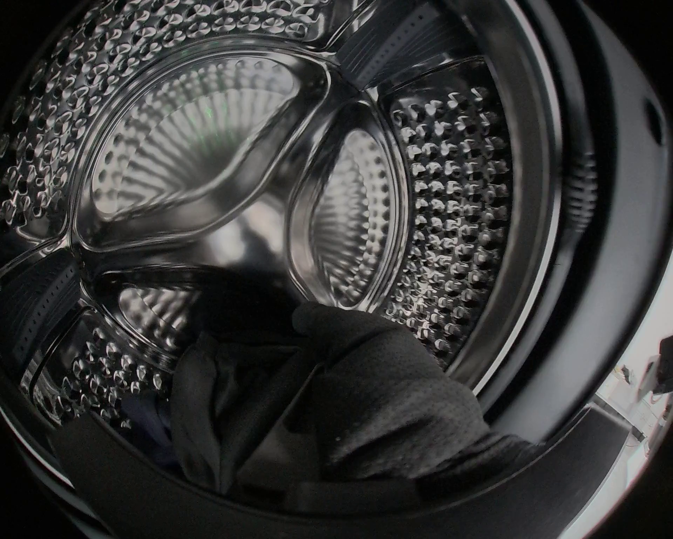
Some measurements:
Straight-line distance, the point at (182, 193) to the steel drum at (210, 148)? Reply in plain English.
I'd say 5.4 cm.
Need depth of the point at (435, 198) from the camera. Reply in plain English.
Estimated at 24.7 cm.
Looking at this photo, would you say the point at (182, 193) is nearer to the camera than the point at (423, 191)? Answer yes or no.
Yes.
How far off is the point at (279, 117) from whoever took this picture? Reply in plain English.
Its depth is about 15.9 cm.
What's the camera's distance to the point at (233, 147)? Reply in plain English.
About 14.9 cm from the camera.
The point at (474, 155) vs the steel drum at (210, 148): is the first one nearer the camera? Answer yes or no.
No.
Depth of the point at (310, 104) from the viewer? Reply in plain English.
16.9 cm, roughly.
